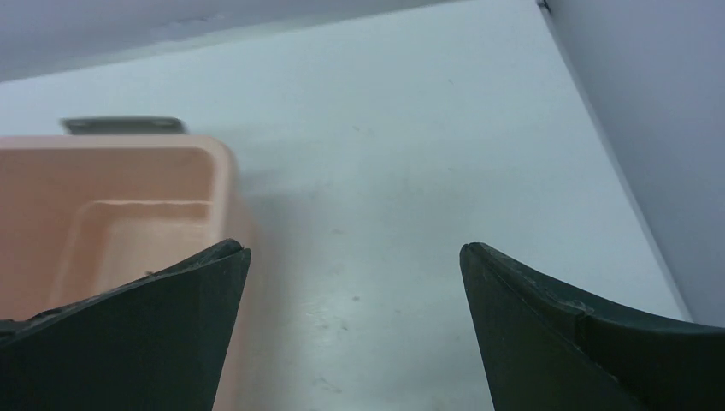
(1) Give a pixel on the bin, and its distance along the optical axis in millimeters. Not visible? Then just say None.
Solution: (218, 167), 270 millimeters
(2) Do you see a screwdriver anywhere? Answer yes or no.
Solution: No
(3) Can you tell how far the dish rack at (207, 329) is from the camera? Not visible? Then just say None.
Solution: None
